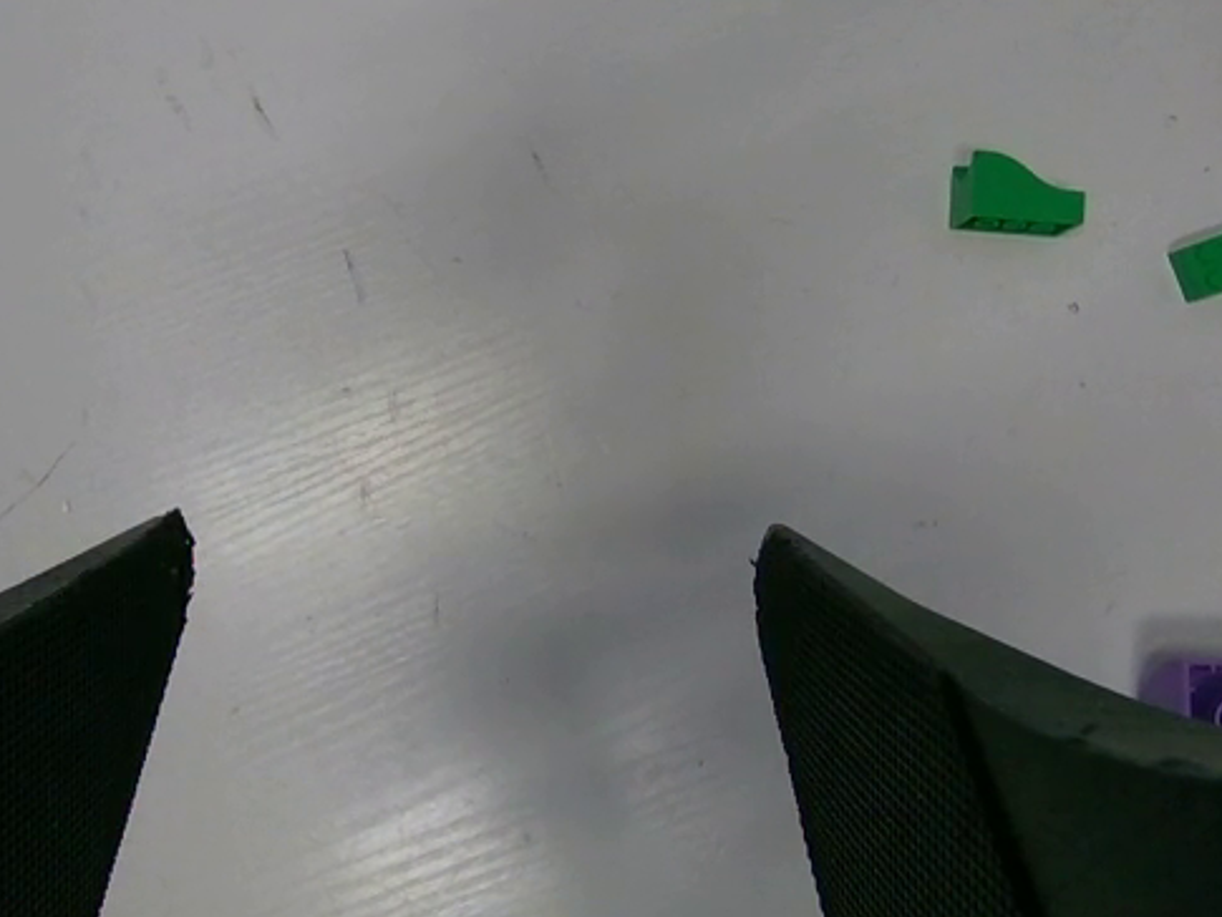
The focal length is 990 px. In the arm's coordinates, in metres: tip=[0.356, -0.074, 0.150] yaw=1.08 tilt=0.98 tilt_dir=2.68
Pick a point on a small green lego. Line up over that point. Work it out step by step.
Small green lego: pixel (999, 195)
Going straight down, the gripper lands at: (512, 531)
Gap right in the image ~ 0.136 m
Gap up in the image ~ 0.095 m
Image right, in the arm's axes = (cos(yaw), sin(yaw)) = (cos(1.08), sin(1.08)) = (0.471, 0.882)
Image up, in the arm's axes = (-sin(yaw), cos(yaw)) = (-0.882, 0.471)
Move = gap right * image right + gap up * image up = 0.136 * (0.471, 0.882) + 0.095 * (-0.882, 0.471) = (-0.020, 0.165) m
Goal = tip + move = (0.356, -0.074) + (-0.020, 0.165) = (0.336, 0.091) m
Distance to move = sqrt((-0.020)**2 + 0.165**2) = 0.166 m
Already lined up (within 0.02 m)? 0.166 >= 0.02, so no
